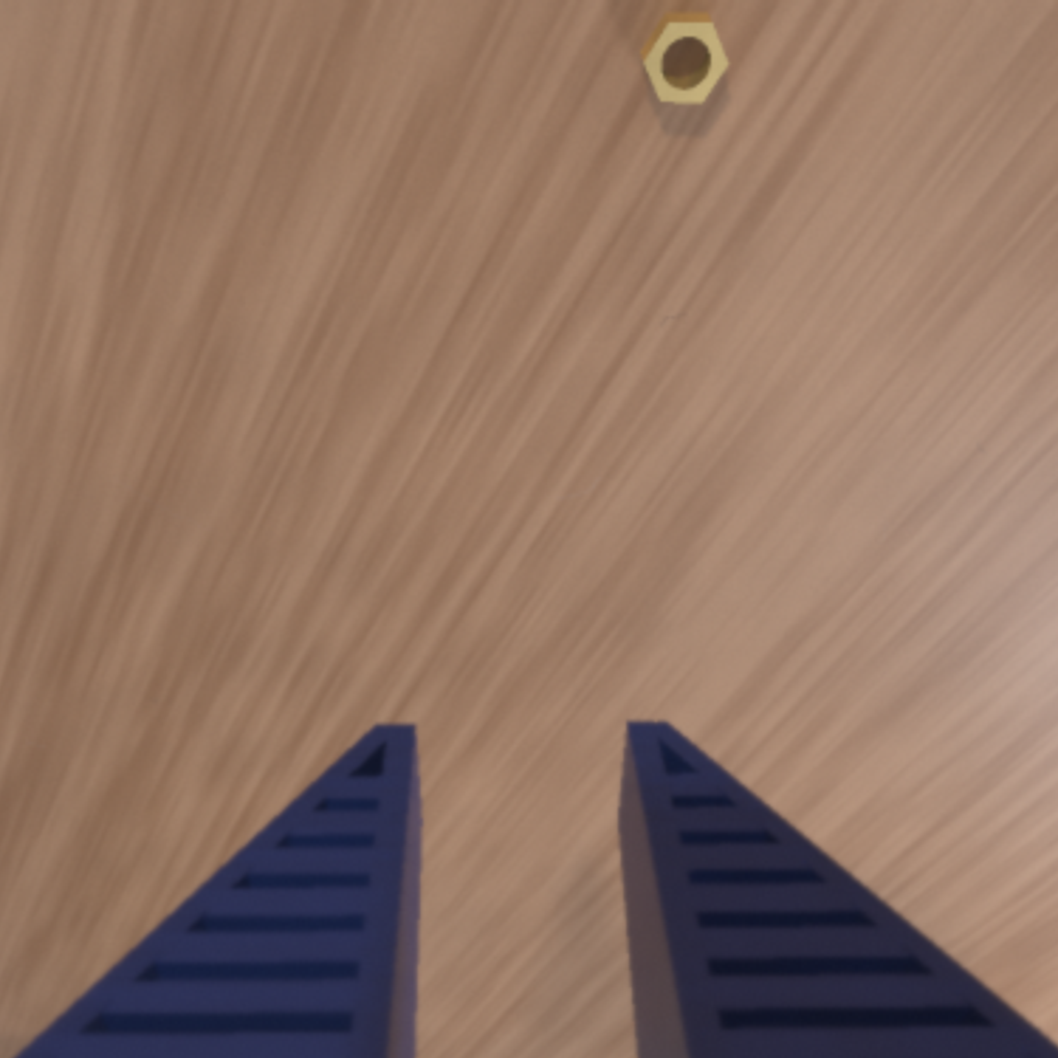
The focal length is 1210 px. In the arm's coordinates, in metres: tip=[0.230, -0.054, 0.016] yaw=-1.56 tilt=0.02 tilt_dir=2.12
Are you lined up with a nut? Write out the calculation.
Nut: at (701, 77)
Going straight down, the gripper lands at: (517, 341)
Offset right in the image ≈ 0.023 m
Offset up in the image ≈ 0.040 m
Image right, in the arm's axes = (cos(yaw), sin(yaw)) = (cos(-1.56), sin(-1.56)) = (0.011, -1.000)
Image up, in the arm's axes = (-sin(yaw), cos(yaw)) = (1.000, 0.011)
Move = offset right × image right + offset up × image up = 0.023 × (0.011, -1.000) + 0.040 × (1.000, 0.011) = (0.040, -0.023) m
New position = tip + move = (0.230, -0.054) + (0.040, -0.023) = (0.270, -0.077) m
Distance to move = √(0.040² + (-0.023)²) = 0.046 m
Lined up (within 0.02 m)? 0.046 ≥ 0.02, so no
